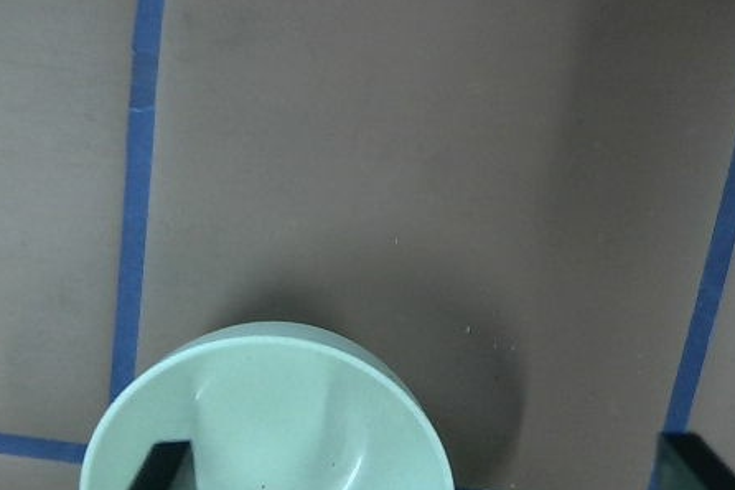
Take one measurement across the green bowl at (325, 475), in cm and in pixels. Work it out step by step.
Actual size ≈ 12.5 cm
Edge pixels: (88, 447), (442, 447)
Size in pixels = 442 − 88 = 354 px
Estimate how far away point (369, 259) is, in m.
0.31
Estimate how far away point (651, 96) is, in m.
0.30
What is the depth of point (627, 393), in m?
0.33
